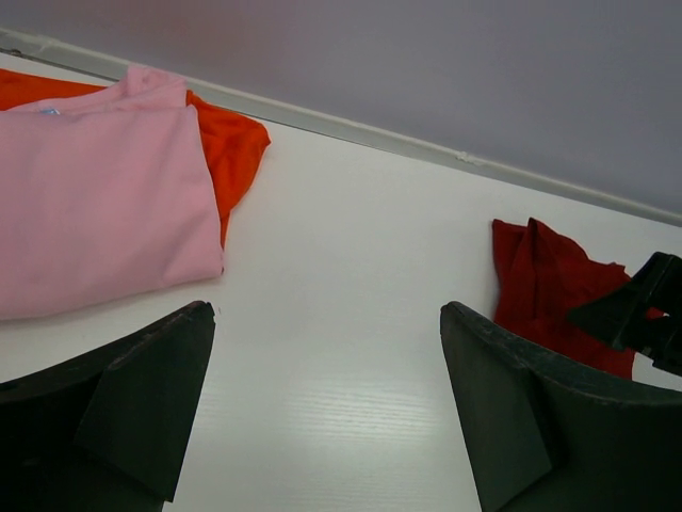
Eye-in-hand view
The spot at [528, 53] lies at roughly 44.7 centimeters from the camera.
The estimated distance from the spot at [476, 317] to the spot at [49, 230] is 34.5 centimeters.
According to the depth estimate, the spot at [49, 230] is 32.8 centimeters from the camera.
